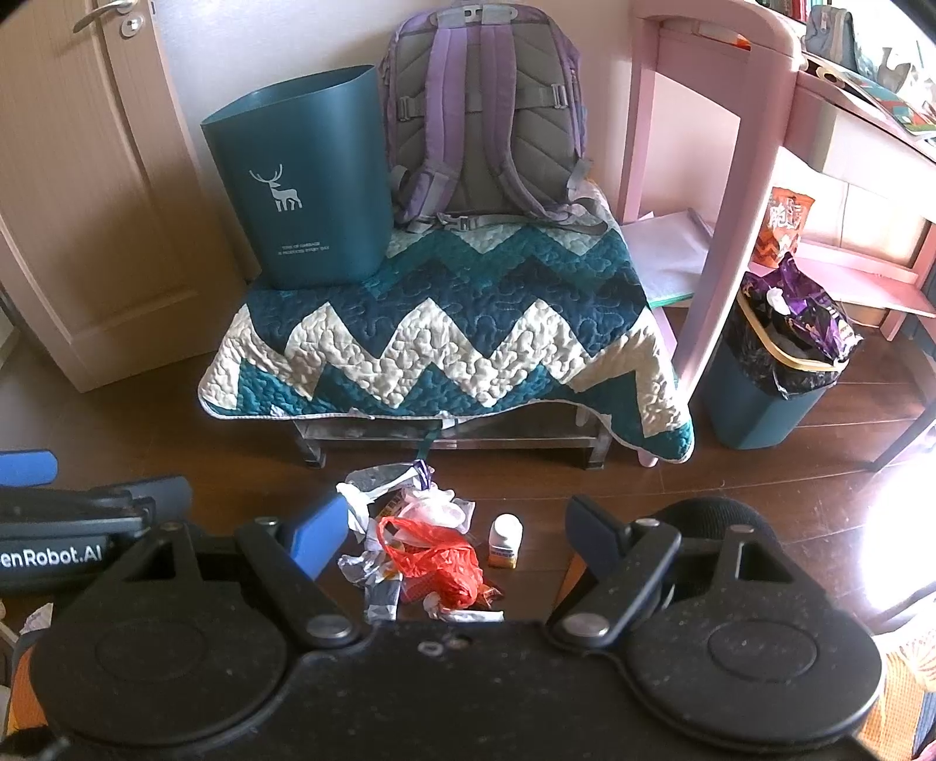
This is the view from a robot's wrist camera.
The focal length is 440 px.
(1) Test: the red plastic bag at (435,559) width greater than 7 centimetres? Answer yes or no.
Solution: Yes.
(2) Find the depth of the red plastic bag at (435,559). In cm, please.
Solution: About 62.5 centimetres from the camera.
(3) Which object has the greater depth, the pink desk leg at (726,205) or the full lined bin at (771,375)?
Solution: My answer is the full lined bin.
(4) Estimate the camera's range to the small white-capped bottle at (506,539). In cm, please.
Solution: 61.1 centimetres, roughly.
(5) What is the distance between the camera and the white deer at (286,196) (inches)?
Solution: Depth: 18.2 inches.
